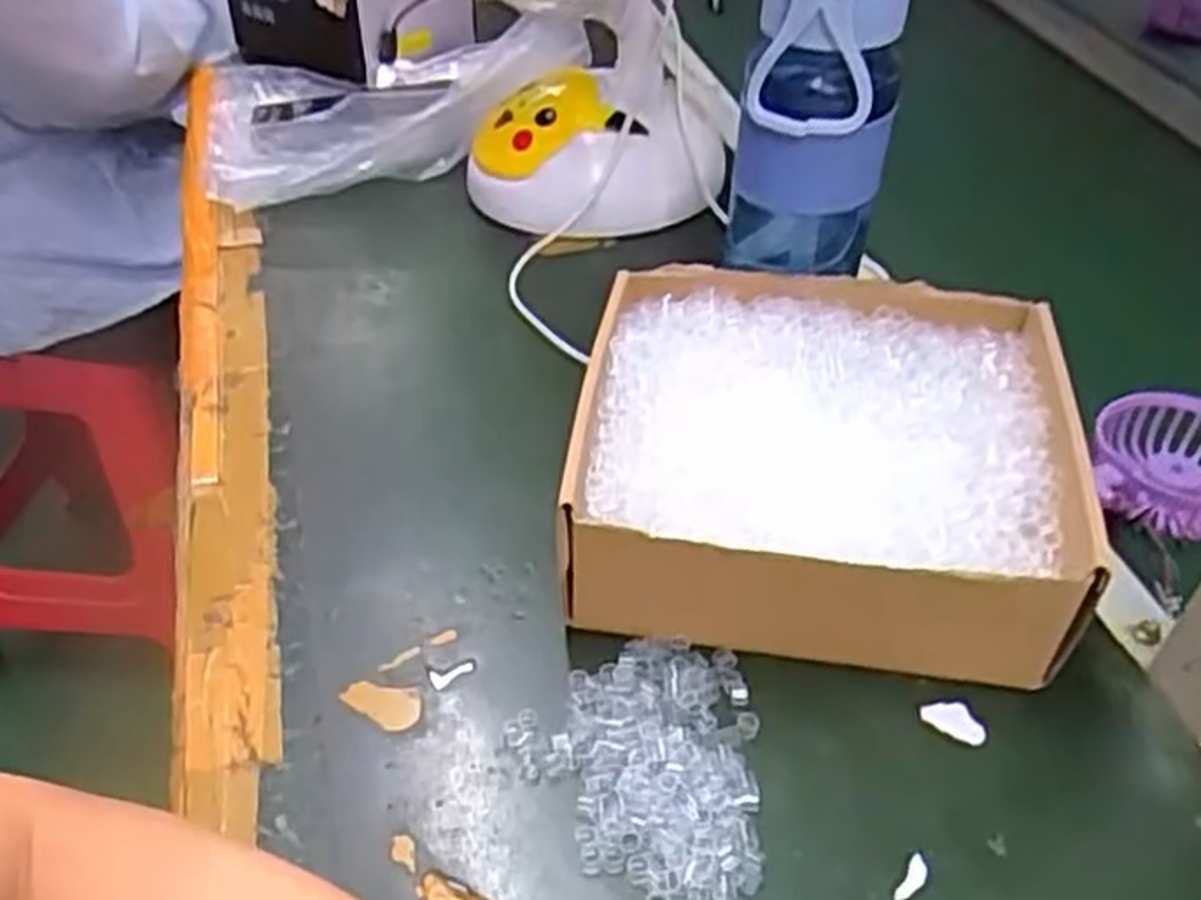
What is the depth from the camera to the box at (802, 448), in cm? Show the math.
Opposite edges: (558, 507), (1102, 507)
Physical size across the line of sight ≈ 25.7 cm
Size in pixels = 1102 - 558 = 544 px
Focal length ≈ 1110 px
Depth = focal length * physical size / size in pixels = 1110 * 25.7 / 544 = 52.4 cm
